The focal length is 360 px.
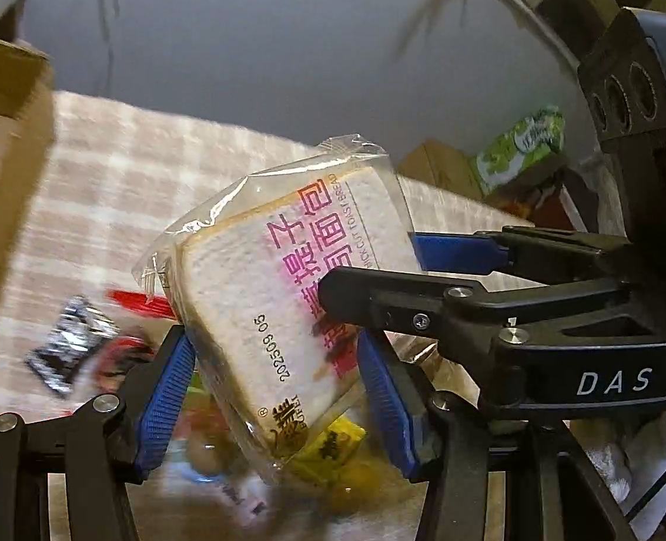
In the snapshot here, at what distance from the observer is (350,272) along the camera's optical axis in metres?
0.12

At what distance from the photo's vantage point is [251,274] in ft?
0.37

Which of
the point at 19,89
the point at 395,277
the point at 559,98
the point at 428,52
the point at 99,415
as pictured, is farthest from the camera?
the point at 559,98

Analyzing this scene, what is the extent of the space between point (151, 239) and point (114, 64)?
0.57m

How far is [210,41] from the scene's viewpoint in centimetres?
52.5

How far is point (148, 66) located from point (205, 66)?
114 mm

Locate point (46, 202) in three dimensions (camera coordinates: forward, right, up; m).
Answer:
(0.160, -0.166, 0.037)

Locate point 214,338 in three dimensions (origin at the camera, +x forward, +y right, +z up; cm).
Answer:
(10.4, -3.5, -2.1)

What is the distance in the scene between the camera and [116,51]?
487 mm

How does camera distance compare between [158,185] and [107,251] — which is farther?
[158,185]

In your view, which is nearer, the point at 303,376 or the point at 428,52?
the point at 303,376

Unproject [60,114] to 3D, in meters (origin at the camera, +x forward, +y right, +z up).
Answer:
(0.178, -0.182, 0.105)

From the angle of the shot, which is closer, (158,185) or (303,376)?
(303,376)

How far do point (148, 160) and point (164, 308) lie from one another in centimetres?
10.6

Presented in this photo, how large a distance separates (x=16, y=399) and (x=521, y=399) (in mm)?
209

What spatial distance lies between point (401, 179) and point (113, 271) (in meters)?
0.27

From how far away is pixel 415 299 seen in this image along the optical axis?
0.10 m

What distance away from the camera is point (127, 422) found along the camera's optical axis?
0.07m

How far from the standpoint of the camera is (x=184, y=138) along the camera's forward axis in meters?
0.23

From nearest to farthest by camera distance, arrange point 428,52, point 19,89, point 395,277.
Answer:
point 395,277 < point 19,89 < point 428,52

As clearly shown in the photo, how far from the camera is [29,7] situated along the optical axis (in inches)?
12.85

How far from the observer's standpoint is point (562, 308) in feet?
0.26

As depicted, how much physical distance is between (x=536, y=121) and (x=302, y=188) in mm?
910
